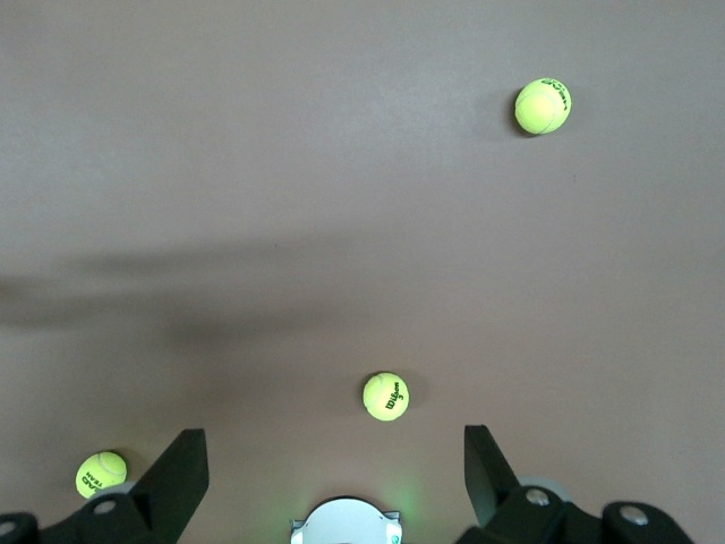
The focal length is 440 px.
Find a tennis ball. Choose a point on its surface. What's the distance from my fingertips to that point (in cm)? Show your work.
Where the fingertips would meet: at (336, 433), depth ~ 16.4 cm
Tennis ball: at (545, 99), depth ~ 53.4 cm
Ahead = object depth - fingertip depth = 53.4 - 16.4 = 37.0 cm
Right of the fingertips ~ 23.1 cm
Down from the fingertips ~ -27.4 cm
Total distance = sqrt(ahead**2 + right**2 + down**2) = sqrt(37.0**2 + 23.1**2 + (-27.4)**2) = 51.5 cm
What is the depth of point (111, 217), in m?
0.611
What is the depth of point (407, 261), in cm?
63.4
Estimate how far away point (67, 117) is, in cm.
57.6
